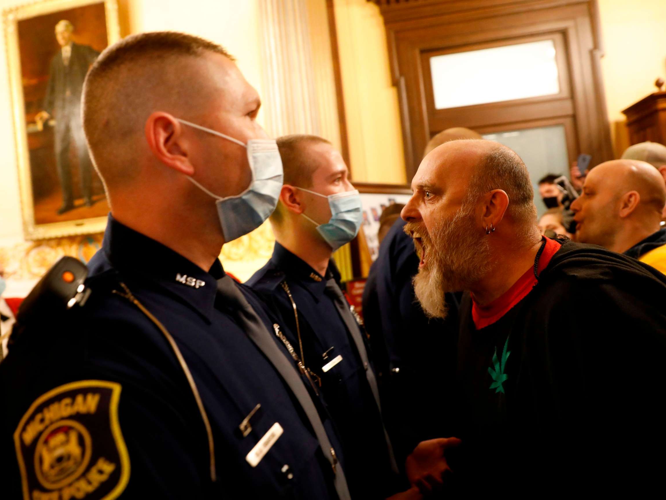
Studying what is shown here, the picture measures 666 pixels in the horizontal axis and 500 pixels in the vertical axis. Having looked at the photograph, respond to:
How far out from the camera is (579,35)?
21.7ft

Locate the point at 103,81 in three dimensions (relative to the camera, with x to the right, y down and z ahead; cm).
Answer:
(-49, -36, 126)

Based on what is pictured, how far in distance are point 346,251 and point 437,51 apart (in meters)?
3.23

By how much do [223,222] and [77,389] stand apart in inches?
20.5

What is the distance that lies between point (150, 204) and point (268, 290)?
898 millimetres

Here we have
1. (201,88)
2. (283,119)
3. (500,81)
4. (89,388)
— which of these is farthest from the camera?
(500,81)

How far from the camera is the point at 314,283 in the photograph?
2.24 m

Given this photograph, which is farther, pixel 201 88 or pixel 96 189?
pixel 96 189

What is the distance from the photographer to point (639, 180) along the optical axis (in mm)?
2863

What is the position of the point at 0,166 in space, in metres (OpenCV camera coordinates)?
(-3.68, -0.92, 6.47)

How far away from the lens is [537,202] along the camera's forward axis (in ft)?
21.6

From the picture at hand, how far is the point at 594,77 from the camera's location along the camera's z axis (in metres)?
6.61

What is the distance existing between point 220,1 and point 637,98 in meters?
4.69

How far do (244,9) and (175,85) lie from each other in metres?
5.05

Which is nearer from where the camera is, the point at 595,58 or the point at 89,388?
the point at 89,388

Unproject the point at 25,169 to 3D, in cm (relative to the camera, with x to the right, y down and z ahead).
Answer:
(-333, -87, 632)

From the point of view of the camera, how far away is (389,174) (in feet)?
22.7

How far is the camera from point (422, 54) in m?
6.91

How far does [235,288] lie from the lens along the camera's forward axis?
56.0 inches

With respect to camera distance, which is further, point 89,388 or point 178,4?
point 178,4

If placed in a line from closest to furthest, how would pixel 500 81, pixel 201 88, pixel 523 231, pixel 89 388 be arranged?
pixel 89 388 → pixel 201 88 → pixel 523 231 → pixel 500 81

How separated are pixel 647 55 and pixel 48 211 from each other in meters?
6.84

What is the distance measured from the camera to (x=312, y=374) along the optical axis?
1939 mm
